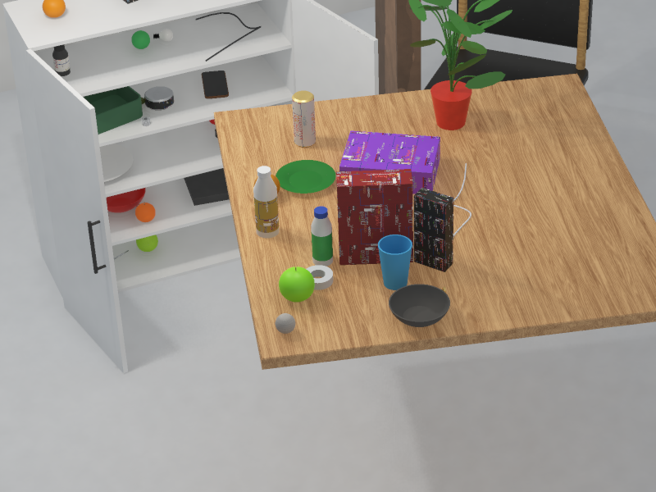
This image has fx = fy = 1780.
1. Estimate the distance from the camera to the box near (372, 211).
[1] 6.36 m
[2] 3.86 m
[2] 3.86 m
2. Please report the distance between the lens and the bottle near (266, 204).
[1] 2.06 m
[2] 3.98 m
[3] 1.07 m
[2] 3.98 m
3. Range to point (371, 208)?
[1] 8.40 m
[2] 3.86 m
[3] 1.77 m
[2] 3.86 m
4. point (435, 255) vs point (202, 31), which is further away
[1] point (435, 255)
[2] point (202, 31)
[2] point (202, 31)
